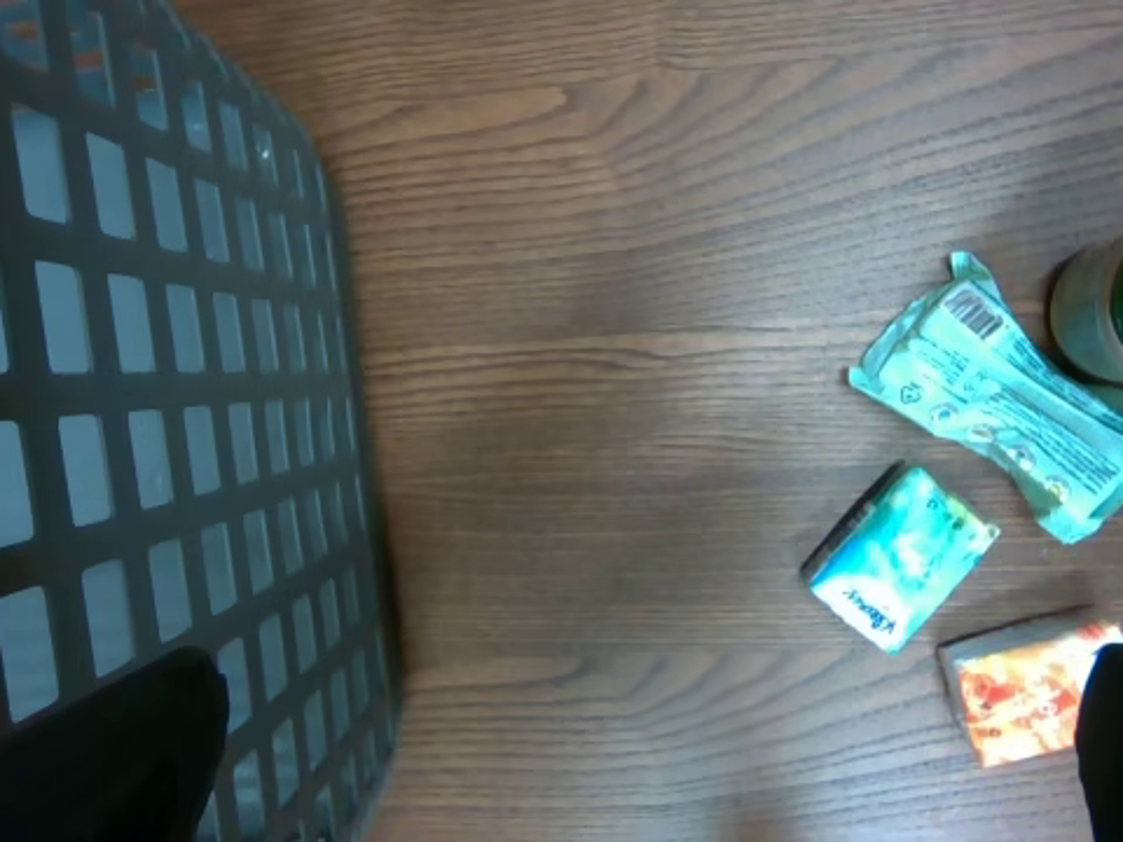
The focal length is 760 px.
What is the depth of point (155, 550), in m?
0.194
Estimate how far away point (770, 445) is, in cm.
37.1
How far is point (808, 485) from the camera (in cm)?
37.0
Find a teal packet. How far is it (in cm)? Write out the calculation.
Pixel: (911, 539)
Edges: (842, 619), (949, 495)
Apparent size = sqrt((949 - 842)**2 + (619 - 495)**2) = 164 px
Physical size ~ 7.3 cm
Depth = focal length * physical size / apparent size = 760 * 7.3 / 164 = 33.8 cm
